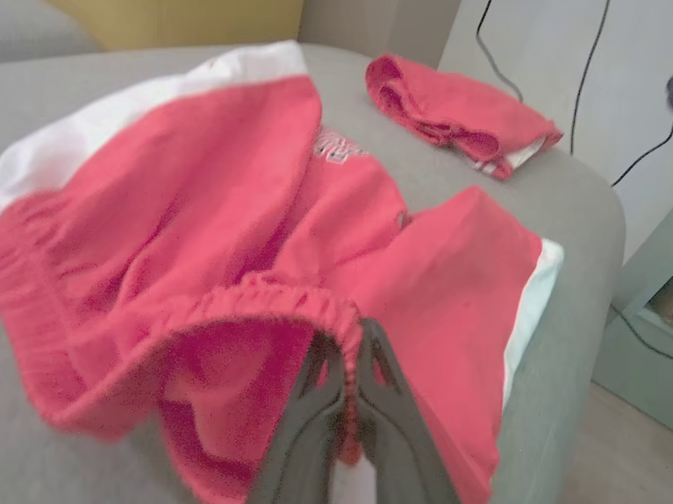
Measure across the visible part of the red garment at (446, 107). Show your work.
Physical span ≈ 18.4 cm
Edges: (369, 65), (533, 154)
Span in pixels = √((533 − 369)² + (154 − 65)²) = 187 px
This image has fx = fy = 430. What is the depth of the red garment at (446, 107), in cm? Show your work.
Depth = focal length × physical span ÷ span in pixels = 430 × 18.4 ÷ 187 = 42.3 cm
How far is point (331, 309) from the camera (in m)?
0.09
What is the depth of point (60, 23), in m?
0.55
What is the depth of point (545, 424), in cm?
22.5
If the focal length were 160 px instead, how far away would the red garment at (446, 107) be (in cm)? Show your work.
Depth = focal length × physical span ÷ span in pixels = 160 × 18.4 ÷ 187 = 15.7 cm
